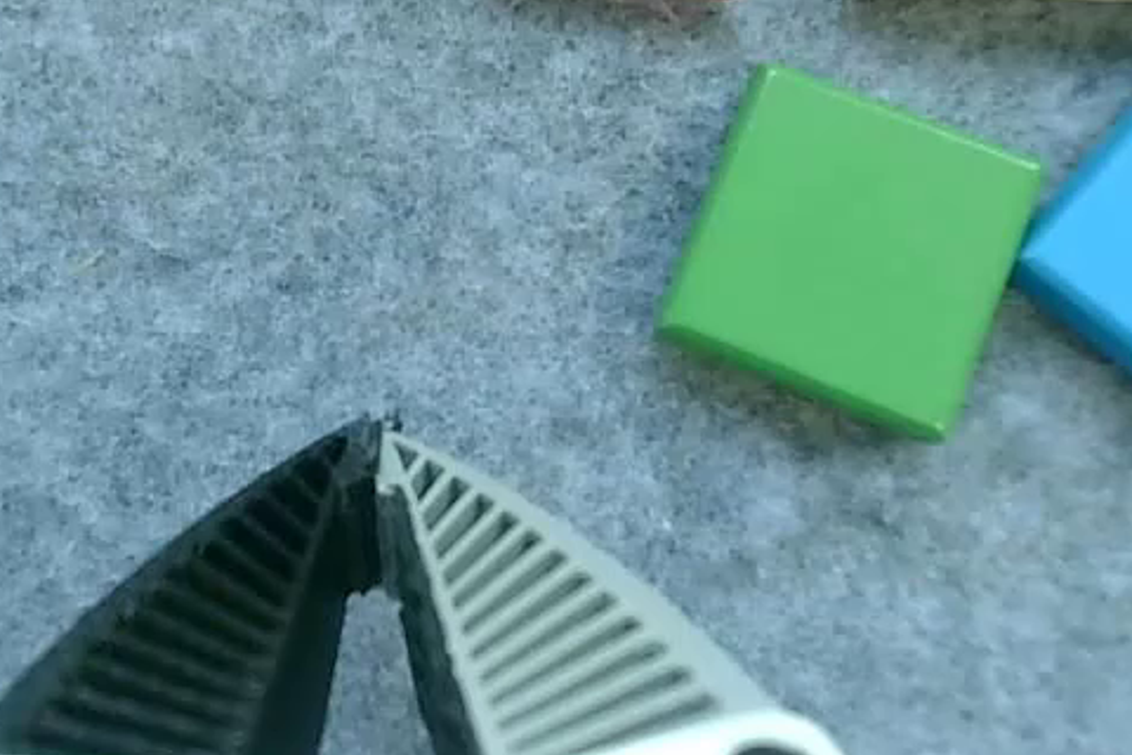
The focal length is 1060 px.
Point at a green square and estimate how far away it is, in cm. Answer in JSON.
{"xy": [852, 246], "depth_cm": 12.4}
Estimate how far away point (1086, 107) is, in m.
0.133
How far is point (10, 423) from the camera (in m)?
0.140
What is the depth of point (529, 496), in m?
0.134
